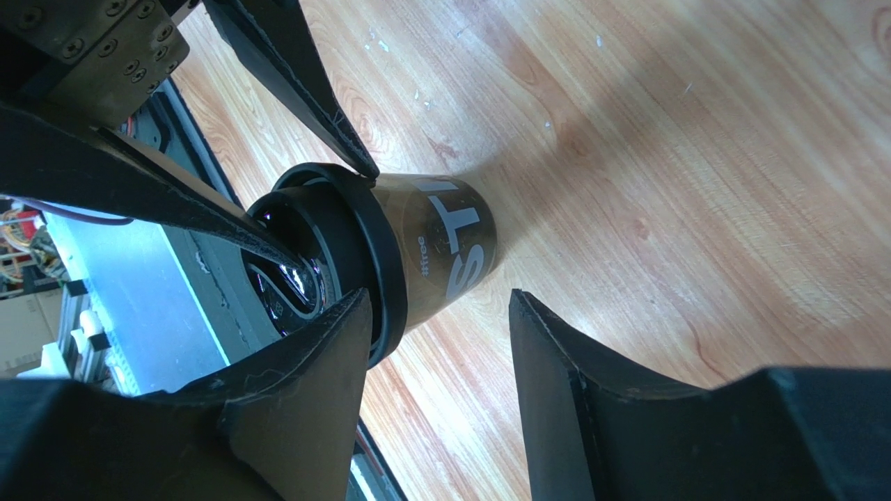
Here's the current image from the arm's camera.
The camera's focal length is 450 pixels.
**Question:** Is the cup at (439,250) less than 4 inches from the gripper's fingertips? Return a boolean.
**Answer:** True

